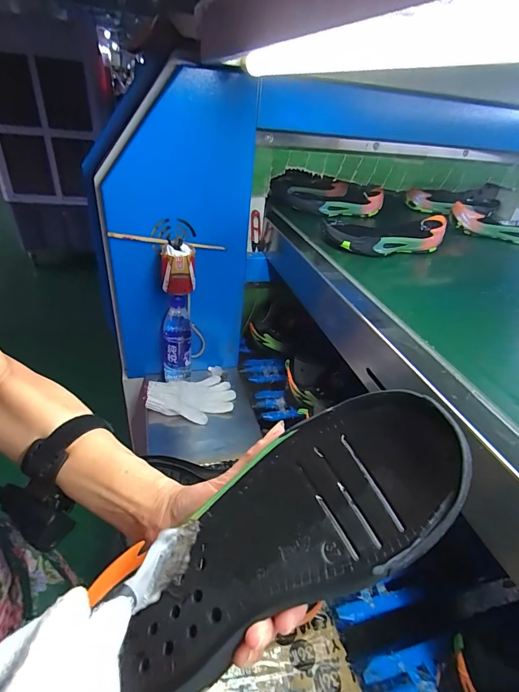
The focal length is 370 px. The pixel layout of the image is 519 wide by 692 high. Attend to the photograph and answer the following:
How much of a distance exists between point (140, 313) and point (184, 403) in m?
0.226

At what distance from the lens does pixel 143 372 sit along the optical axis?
0.887 m

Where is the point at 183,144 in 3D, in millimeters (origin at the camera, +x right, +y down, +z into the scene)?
(-163, -434, 787)

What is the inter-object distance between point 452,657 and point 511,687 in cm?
6.3

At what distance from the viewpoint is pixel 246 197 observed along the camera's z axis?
795 millimetres

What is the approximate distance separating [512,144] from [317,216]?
0.492 metres

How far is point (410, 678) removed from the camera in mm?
491

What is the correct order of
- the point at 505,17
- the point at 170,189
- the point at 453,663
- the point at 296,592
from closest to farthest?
the point at 505,17 → the point at 296,592 → the point at 453,663 → the point at 170,189

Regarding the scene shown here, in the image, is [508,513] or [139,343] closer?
[508,513]

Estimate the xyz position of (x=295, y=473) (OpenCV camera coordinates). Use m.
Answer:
(0.024, 0.087, 0.249)

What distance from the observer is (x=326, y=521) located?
22.5 cm

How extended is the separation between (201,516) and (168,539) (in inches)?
1.07

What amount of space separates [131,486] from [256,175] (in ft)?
2.132

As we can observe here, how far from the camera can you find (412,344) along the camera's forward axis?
0.423 m

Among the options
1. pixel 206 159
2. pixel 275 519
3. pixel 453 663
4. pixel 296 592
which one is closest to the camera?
pixel 296 592

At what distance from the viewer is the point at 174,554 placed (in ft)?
0.784

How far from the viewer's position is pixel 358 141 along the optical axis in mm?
737

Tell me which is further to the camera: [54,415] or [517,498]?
[517,498]

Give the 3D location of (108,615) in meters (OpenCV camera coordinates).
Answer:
(-0.078, 0.140, 0.189)

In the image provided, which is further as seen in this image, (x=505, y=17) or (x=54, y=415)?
(x=54, y=415)

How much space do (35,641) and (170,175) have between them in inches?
35.36

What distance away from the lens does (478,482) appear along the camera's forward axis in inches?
26.33

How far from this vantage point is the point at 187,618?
0.225 metres
